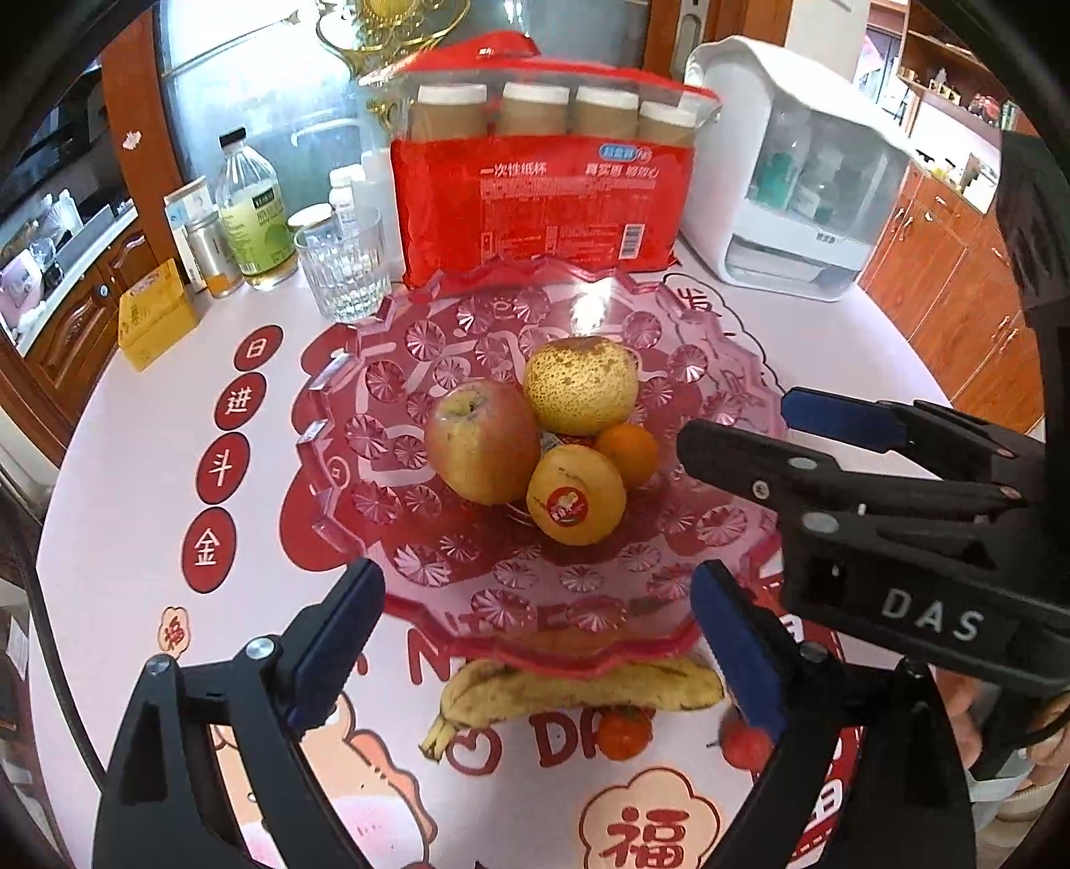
For a two-finger grasp, how wide is the apple at [481, 436] in centimetres? 6.2
Measure the width of the yellow melon at [581, 384] from the image. I need it in centimetres. 7.0
Which is nearer in depth, the apple at [481, 436] or the banana? banana
